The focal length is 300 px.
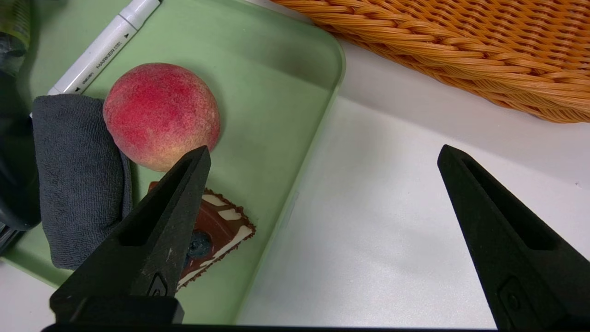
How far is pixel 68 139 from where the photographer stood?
0.205 metres

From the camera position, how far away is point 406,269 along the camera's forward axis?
224mm

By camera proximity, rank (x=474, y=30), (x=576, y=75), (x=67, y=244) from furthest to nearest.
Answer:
(x=474, y=30) → (x=67, y=244) → (x=576, y=75)

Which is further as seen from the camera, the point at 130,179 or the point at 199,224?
the point at 130,179

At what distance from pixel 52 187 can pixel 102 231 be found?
0.043 metres

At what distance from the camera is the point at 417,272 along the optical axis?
8.80 inches

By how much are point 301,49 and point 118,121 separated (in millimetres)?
150

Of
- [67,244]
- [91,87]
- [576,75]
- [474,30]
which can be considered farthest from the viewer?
[91,87]

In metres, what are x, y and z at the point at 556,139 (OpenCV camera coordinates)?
(0.201, -0.022, 0.230)

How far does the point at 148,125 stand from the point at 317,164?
12.3 centimetres

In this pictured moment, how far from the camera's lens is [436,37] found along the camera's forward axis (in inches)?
6.15

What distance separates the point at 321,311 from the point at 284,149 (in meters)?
0.127

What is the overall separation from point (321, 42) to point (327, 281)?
19.0 centimetres

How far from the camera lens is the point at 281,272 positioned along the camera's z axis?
0.752ft

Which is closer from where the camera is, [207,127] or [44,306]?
[207,127]

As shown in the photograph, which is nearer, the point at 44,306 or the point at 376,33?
the point at 376,33

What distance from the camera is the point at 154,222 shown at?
3.30 inches

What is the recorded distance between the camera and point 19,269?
0.760ft

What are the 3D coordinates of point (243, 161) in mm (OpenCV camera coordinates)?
(-43, -5, 240)

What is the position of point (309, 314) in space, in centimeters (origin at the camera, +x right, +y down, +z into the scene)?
(0.9, 11.0, 22.4)

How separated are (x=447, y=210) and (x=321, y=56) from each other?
0.158 meters

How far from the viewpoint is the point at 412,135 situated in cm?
23.6

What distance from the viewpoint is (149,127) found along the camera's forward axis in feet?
0.584
